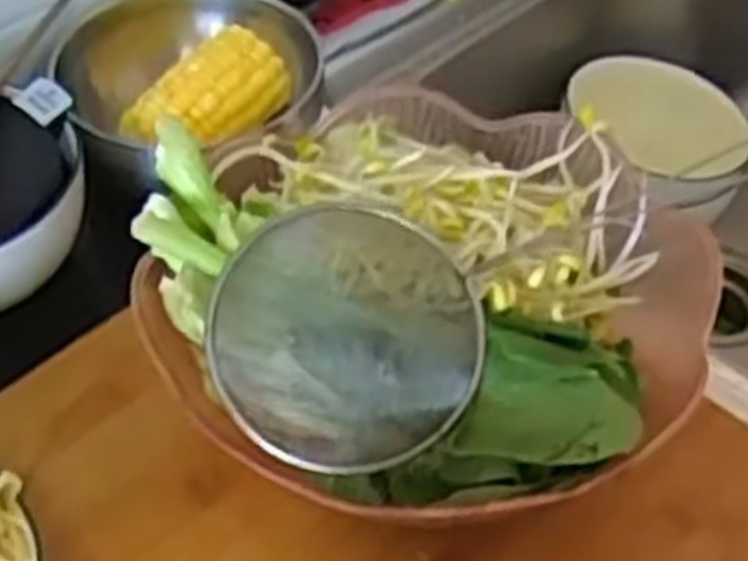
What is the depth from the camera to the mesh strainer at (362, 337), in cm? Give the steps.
Edges: (204, 337), (486, 337)
Actual size across the view ≈ 12.0 cm
Size in the image = 486 - 204 = 282 px
Focal length ≈ 1180 px
Distance = focal length · actual size / size in the image = 1180 · 12.0 / 282 = 50.2 cm
